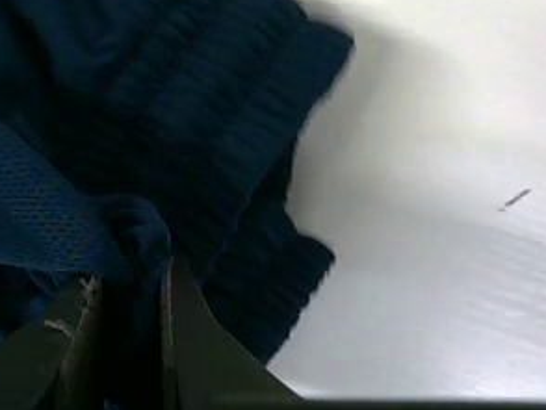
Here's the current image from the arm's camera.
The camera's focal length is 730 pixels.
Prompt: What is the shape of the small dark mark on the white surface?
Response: A short, thin, slanted line

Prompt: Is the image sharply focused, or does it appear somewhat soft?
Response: The image appears somewhat soft and lacks fine detail.

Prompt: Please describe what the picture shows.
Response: Dark blue fabric with ribbed, gathered edges lies on a white surface, with dark gripper fingers visible at the lower left.

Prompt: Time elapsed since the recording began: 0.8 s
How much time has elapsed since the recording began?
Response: 0.8 s

Prompt: How long would a straight line from the point near column 214, row 71 to the surface at column 504, row 110 be? Report lengths in centimeters.
Response: 9.2 cm

Prompt: What's the straight distance from the surface at column 494, row 89 over to the surface at column 296, row 217? Report lengths in centimeters.
Response: 7.2 cm

